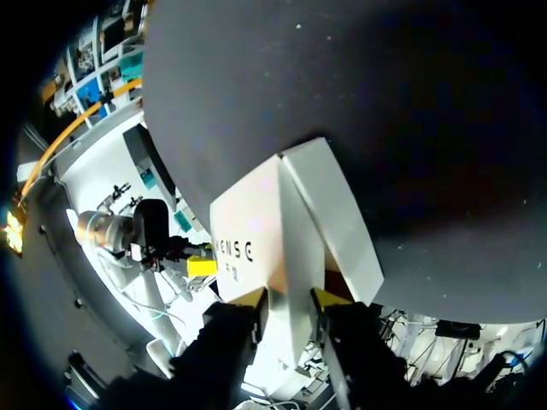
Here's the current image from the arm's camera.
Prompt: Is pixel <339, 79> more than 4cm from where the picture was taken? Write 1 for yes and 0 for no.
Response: 1

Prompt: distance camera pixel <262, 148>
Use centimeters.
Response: 15.7

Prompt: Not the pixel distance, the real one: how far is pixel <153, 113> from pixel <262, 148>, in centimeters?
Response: 50.3

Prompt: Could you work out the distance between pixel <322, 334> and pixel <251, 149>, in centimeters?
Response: 16.8

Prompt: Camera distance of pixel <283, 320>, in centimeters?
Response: 10.0

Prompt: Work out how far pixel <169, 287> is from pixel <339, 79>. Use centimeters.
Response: 186.5

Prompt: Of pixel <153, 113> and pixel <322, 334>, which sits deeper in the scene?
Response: pixel <153, 113>

